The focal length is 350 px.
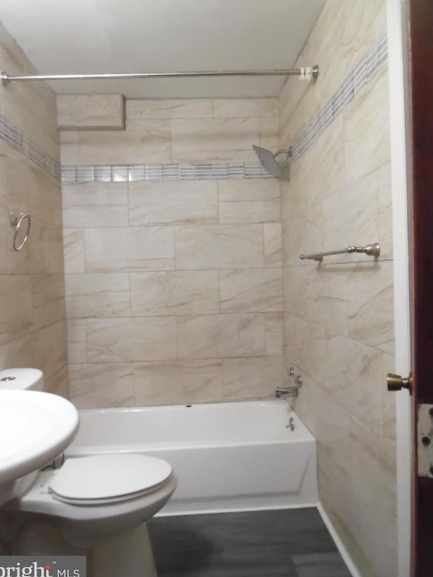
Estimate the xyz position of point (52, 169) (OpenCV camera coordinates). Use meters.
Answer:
(-1.05, -0.76, 2.21)

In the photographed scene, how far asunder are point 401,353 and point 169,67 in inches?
78.4

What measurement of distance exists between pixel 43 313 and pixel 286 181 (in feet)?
5.66

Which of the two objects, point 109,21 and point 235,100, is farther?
point 235,100

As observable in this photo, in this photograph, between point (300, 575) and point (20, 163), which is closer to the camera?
point (300, 575)

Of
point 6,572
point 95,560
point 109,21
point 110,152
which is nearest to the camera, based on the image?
point 6,572

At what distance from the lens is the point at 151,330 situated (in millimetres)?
2437

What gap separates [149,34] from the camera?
5.65 feet

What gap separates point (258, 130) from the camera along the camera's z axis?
242 cm

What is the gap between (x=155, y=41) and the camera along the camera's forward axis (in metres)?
1.78

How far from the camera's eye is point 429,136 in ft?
1.88

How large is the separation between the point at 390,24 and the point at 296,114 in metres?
1.00

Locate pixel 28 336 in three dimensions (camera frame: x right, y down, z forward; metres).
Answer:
(-1.00, 0.25, 1.85)

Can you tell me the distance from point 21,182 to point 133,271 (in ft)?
2.87

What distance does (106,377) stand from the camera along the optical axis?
2.44 metres

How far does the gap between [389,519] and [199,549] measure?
2.91 feet

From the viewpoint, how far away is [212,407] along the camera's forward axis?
2.42m

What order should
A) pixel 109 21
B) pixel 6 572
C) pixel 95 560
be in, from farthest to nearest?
pixel 109 21, pixel 95 560, pixel 6 572

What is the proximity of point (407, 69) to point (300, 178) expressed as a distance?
981 mm

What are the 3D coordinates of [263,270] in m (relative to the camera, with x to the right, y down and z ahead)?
(0.33, -0.13, 2.47)

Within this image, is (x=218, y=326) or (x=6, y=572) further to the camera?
(x=218, y=326)

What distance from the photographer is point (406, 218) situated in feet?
3.40

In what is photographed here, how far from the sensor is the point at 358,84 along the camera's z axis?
4.14 ft
